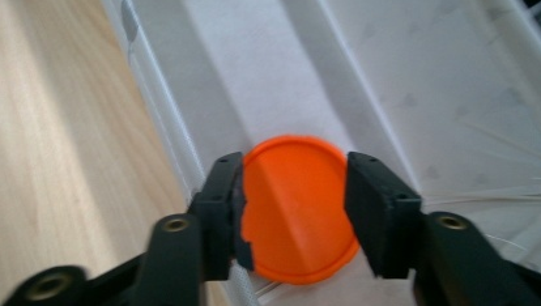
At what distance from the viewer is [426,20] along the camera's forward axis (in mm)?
290

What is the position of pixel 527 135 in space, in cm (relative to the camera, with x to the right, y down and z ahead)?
(22.4, -1.5, 24.6)

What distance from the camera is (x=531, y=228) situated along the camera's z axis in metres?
0.22

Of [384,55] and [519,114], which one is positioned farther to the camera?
[384,55]

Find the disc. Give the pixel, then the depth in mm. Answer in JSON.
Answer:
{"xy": [292, 160], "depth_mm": 305}

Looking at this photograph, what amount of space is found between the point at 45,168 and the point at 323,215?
0.917ft

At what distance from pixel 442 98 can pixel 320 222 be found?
188 millimetres

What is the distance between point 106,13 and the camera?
0.33 metres

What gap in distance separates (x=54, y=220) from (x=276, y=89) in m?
0.27

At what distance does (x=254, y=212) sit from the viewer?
28.7 cm

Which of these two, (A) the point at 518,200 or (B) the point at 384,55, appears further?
(B) the point at 384,55

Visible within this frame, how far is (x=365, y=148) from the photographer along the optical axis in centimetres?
37.1

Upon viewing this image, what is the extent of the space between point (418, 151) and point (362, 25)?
0.18 m

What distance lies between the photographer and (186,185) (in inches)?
5.45

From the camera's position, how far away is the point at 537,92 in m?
0.23

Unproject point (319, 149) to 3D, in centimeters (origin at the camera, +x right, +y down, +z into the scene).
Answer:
(5.3, -0.3, 30.6)

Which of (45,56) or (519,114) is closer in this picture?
(519,114)

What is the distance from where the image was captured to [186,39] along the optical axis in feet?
1.13
